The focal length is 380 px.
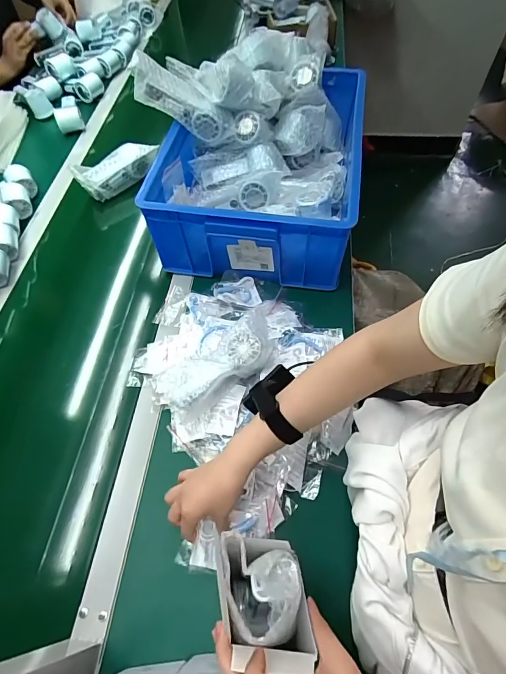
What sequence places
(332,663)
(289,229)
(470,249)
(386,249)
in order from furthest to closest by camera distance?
(386,249)
(470,249)
(289,229)
(332,663)

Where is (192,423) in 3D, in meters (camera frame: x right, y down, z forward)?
(-0.090, 0.129, 0.562)

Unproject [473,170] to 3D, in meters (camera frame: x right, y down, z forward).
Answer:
(1.106, -0.835, 1.892)

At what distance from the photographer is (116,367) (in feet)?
2.072

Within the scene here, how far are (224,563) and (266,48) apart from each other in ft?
2.594

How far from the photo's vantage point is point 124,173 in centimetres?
83.8

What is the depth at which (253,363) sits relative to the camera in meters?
0.546

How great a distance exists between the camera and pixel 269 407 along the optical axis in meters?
0.427

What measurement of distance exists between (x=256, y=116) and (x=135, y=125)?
654mm

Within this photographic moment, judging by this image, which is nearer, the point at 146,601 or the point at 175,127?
the point at 146,601

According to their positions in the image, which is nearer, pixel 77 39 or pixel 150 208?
pixel 150 208

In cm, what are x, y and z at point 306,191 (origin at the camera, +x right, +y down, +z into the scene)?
(9.5, -25.8, 66.7)

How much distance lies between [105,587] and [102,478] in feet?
0.437

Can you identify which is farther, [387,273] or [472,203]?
[472,203]

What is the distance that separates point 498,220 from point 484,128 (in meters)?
0.610

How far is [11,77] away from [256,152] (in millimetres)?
1044

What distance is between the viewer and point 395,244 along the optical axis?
1749 mm

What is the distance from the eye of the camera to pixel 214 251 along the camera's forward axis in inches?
26.30

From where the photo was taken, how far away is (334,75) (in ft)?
2.450

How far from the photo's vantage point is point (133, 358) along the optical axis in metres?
0.631

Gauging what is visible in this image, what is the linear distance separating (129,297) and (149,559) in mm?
423

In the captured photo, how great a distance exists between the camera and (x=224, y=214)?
567 mm

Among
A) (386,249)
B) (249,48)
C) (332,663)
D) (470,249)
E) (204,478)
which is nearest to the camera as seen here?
(332,663)
